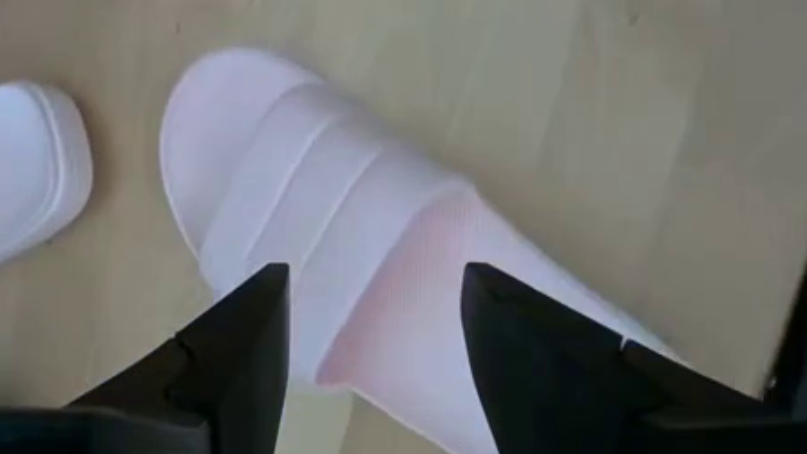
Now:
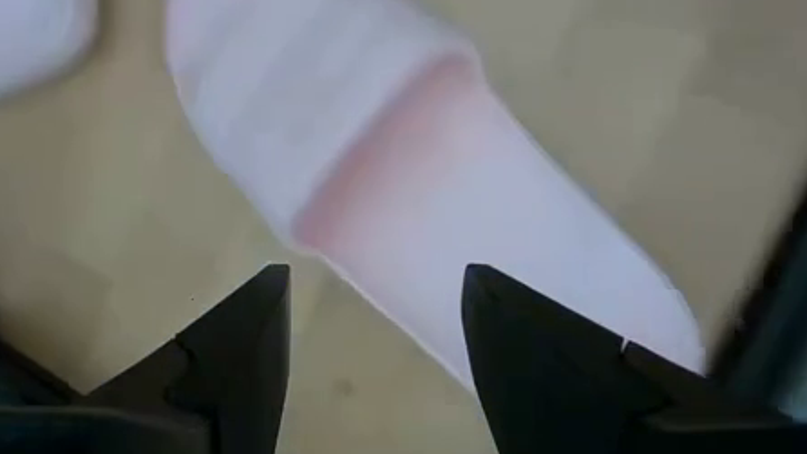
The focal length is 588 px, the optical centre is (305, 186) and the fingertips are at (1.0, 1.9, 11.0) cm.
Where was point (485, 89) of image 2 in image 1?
[487, 211]
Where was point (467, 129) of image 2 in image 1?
[476, 249]
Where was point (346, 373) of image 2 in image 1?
out of view
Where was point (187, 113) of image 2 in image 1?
[197, 257]
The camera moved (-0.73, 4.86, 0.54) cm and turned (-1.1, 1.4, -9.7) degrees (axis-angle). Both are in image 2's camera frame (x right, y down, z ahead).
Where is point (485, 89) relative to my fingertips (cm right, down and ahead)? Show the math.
In image 1: (487, 211)
Lens distortion: small
Without the rotation = (487, 211) rotated by (1.1, -1.4, 9.7) degrees = (465, 228)
Shift in y = 228 - 89 = 139 px
Pixels from centre = 228 - 186 = 42 px
Depth = (focal length × move down - pixels from centre × move ahead) / shift = (588 × 4.86 - 42 × 0.54) / 139 = (2857.68 - 22.68) / 139 = 2835 / 139 = 20.4 cm
Right of the camera = (x - centre x) × depth / focal length = (485 - 305) × 20.4 / 588 = 6.2 cm
Down from the camera = (y - centre y) × depth / focal length = (89 - 186) × 20.4 / 588 = -3.4 cm
From the fingertips = (right, down, depth) - fingertips = (6.2, -3.4, 20.4) - (1.0, 1.9, 11.0) = (5.2, -5.3, 9.4) cm
Between the fingers? no
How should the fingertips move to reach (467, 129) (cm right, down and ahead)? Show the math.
In image 1: (476, 249)
Lens distortion: small
Without the rotation = (476, 249) rotated by (1.1, -1.4, 9.7) degrees = (448, 264)
Shift in y = 264 - 129 = 135 px
Pixels from centre = 264 - 186 = 78 px
Depth = (focal length × move down - pixels from centre × move ahead) / shift = (588 × 4.86 - 78 × 0.54) / 135 = (2857.68 - 42.12) / 135 = 2815.56 / 135 = 20.9 cm
Right of the camera = (x - centre x) × depth / focal length = (467 - 305) × 20.9 / 588 = 5.8 cm
Down from the camera = (y - centre y) × depth / focal length = (129 - 186) × 20.9 / 588 = -2.0 cm
From the fingertips = (right, down, depth) - fingertips = (5.8, -2.0, 20.9) - (1.0, 1.9, 11.0) = (4.8, -3.9, 9.9) cm
Between the fingers? no
